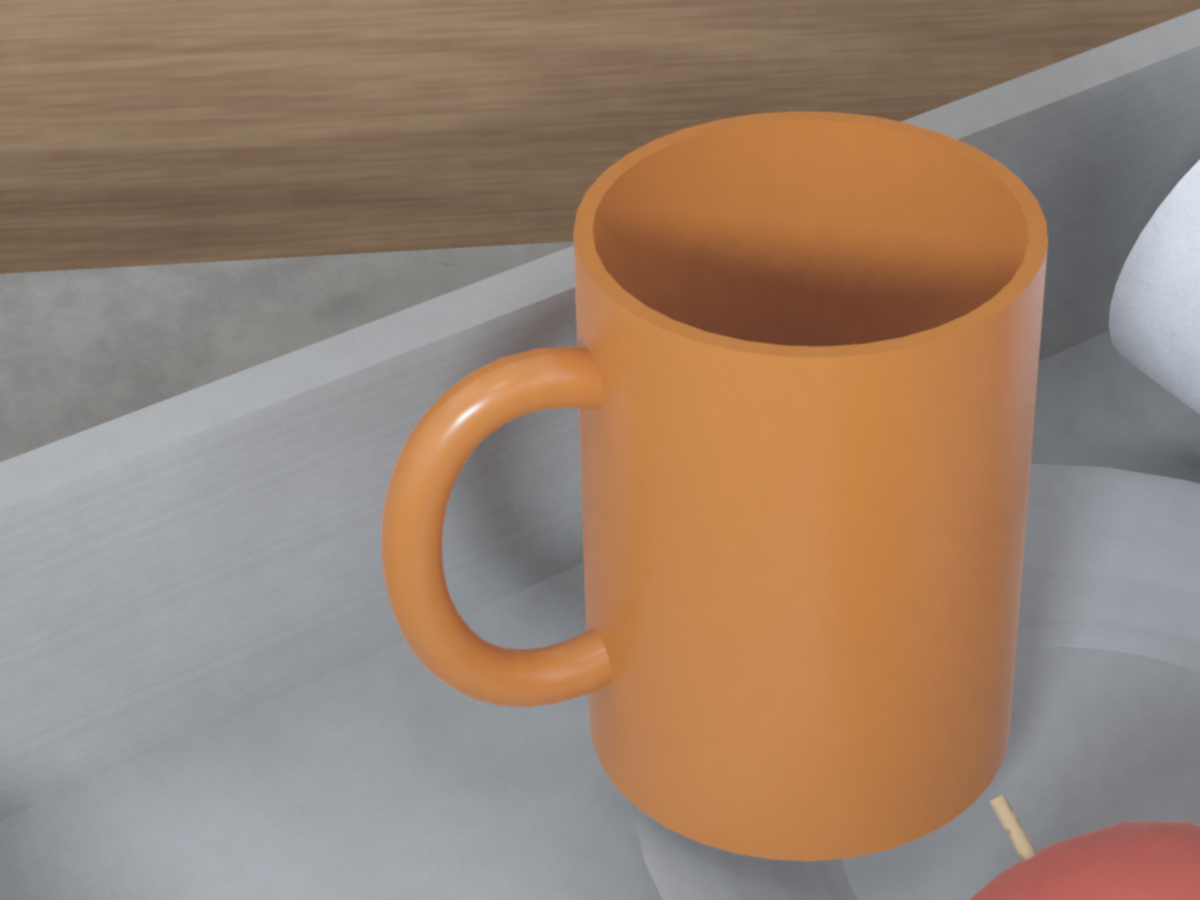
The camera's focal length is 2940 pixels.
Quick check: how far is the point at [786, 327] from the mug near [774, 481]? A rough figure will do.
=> About 0.07 meters.
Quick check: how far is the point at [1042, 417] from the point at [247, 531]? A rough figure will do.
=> About 0.19 meters.
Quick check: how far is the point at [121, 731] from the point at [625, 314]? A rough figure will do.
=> About 0.14 meters.
